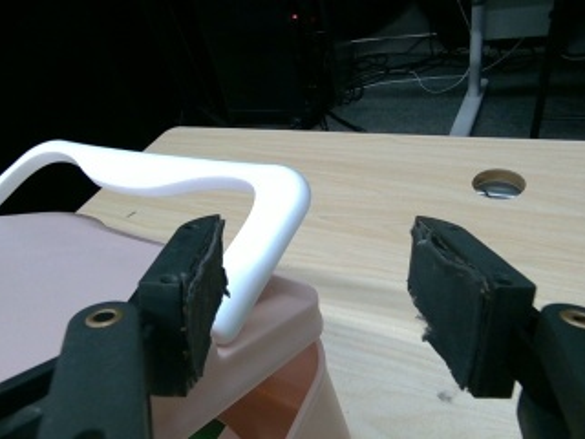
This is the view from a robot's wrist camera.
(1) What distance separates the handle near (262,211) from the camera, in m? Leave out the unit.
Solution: 0.162
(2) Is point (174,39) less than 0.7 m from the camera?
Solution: Nope.
